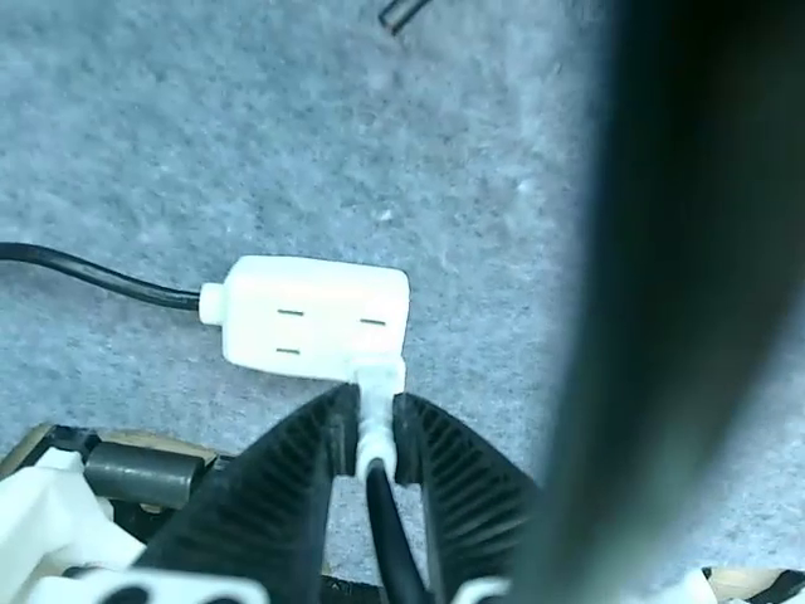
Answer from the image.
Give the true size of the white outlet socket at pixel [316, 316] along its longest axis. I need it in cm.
My estimate is 5.8 cm.
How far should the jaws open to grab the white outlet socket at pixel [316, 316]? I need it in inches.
Probably around 1.3 in.
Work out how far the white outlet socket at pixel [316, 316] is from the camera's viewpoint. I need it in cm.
Looks like 15.2 cm.
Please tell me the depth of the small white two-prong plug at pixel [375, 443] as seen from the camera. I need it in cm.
The depth is 11.8 cm.
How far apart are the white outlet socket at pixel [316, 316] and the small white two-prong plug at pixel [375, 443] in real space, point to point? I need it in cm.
Best guess: 4.6 cm.
